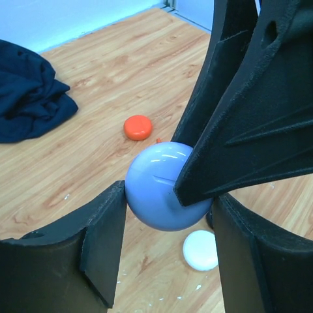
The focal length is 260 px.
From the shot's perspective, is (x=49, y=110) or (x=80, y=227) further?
(x=49, y=110)

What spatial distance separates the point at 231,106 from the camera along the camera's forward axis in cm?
10.4

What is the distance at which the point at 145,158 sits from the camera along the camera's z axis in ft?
0.43

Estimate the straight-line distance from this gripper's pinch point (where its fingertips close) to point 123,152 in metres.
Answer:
0.28

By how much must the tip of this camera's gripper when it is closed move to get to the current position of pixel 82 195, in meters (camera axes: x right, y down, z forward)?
(-0.115, 0.037, 0.226)

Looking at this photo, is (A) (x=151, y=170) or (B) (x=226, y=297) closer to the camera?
(B) (x=226, y=297)

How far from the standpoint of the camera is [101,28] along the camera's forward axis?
2.225ft

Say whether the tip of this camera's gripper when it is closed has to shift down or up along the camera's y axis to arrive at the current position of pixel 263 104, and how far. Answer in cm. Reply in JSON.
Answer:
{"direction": "up", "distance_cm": 4.2}

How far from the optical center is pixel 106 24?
0.70 m

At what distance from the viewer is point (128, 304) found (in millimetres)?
292

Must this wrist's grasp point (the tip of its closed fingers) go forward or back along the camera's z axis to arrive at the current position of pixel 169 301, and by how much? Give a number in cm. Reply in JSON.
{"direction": "forward", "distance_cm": 14.4}

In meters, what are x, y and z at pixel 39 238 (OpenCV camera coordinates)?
(-0.032, 0.022, 0.071)

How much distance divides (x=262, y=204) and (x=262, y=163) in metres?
0.28

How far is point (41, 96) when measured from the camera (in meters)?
0.45

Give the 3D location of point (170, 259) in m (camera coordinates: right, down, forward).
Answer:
(0.018, 0.131, 0.322)

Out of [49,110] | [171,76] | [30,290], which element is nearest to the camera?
[30,290]

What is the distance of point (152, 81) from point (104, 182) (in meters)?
0.26

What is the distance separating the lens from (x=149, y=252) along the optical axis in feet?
1.07

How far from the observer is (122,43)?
62.4 cm

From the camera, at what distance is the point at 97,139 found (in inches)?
17.33

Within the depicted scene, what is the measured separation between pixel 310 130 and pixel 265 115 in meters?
0.03

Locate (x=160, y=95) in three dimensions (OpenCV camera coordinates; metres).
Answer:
(0.009, -0.123, 0.511)

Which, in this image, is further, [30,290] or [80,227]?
[80,227]

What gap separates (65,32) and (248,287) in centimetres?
70.5

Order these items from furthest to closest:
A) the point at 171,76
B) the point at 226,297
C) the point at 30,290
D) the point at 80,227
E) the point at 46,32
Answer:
the point at 46,32 > the point at 171,76 > the point at 226,297 > the point at 80,227 > the point at 30,290

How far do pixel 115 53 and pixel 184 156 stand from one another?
1.753 ft

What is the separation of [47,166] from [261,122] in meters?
0.37
